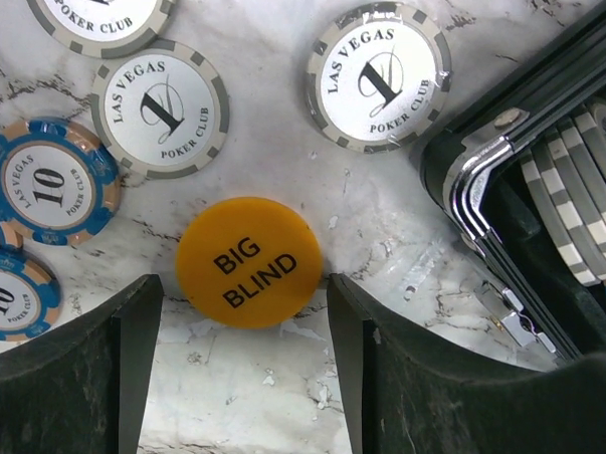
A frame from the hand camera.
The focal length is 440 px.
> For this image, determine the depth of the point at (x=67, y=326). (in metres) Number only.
0.093
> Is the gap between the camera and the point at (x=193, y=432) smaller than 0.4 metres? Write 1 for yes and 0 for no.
1
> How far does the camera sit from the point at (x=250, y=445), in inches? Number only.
7.3
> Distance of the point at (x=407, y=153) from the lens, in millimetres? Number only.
137
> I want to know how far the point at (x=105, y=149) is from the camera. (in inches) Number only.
5.0
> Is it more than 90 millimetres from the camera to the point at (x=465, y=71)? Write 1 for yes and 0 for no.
1
